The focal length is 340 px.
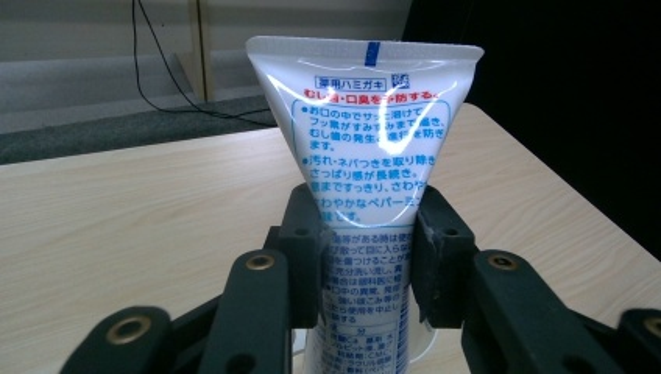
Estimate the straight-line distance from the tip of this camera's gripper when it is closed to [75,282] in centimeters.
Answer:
28.5

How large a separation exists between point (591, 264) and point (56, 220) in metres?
0.58

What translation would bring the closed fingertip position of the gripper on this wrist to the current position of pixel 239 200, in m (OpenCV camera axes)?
(-0.109, 0.007, 0.256)

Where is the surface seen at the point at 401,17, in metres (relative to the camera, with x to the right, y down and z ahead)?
(0.366, -0.877, 1.743)

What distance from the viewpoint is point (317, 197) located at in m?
0.09

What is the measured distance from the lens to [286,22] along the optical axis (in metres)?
1.47

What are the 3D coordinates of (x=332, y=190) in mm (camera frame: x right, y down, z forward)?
(1, 1, 85)

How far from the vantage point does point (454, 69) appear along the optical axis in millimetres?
86

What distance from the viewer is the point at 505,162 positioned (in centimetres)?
51.6

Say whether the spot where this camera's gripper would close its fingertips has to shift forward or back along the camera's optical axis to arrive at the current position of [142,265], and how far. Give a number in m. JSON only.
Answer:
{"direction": "forward", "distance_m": 0.186}

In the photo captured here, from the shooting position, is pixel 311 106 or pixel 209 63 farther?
pixel 209 63

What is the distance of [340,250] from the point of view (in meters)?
0.09

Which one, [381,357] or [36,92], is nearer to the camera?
[381,357]

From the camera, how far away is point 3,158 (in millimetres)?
1102

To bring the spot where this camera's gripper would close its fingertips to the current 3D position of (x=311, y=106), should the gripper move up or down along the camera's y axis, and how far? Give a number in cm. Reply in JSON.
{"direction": "up", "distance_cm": 2.8}

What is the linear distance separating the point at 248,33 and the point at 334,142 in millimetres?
1531

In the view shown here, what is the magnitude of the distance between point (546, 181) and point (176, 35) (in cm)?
132.6

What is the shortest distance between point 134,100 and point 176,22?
36.8cm

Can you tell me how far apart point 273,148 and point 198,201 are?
121mm

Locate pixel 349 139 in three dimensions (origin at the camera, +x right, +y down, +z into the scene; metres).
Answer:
(0.005, -0.012, 0.084)

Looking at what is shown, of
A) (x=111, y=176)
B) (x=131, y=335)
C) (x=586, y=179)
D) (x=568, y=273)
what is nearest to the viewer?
(x=131, y=335)

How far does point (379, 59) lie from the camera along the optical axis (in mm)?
83

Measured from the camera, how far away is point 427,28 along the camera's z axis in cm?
141.4

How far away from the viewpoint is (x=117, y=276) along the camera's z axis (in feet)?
0.95

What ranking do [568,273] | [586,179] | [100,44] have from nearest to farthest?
[568,273], [586,179], [100,44]

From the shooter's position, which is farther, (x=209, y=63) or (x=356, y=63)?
(x=209, y=63)

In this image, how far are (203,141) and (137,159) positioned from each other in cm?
7.7
